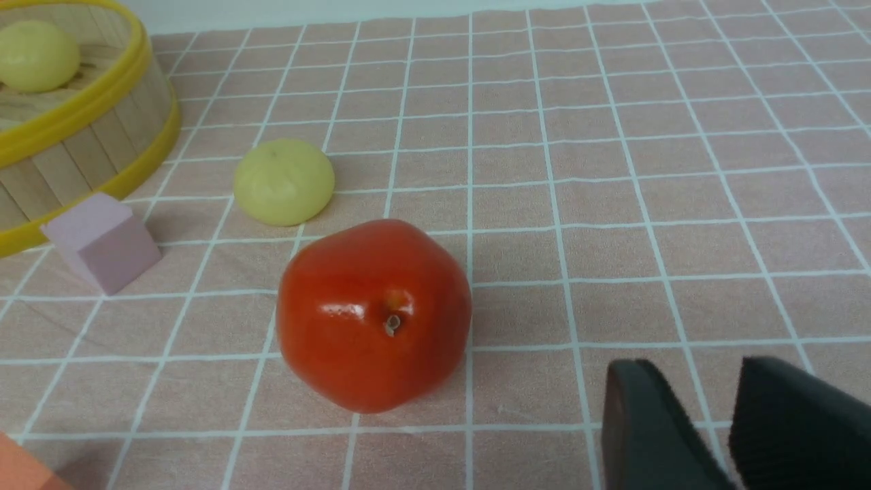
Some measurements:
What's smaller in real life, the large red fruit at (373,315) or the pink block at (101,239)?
The pink block
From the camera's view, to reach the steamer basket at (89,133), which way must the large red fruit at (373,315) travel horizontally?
Left
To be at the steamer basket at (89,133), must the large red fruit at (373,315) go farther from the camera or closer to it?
Farther
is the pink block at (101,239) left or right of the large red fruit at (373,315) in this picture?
Left
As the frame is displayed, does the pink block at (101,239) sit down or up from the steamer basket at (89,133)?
Down
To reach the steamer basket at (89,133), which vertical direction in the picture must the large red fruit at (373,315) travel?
Up
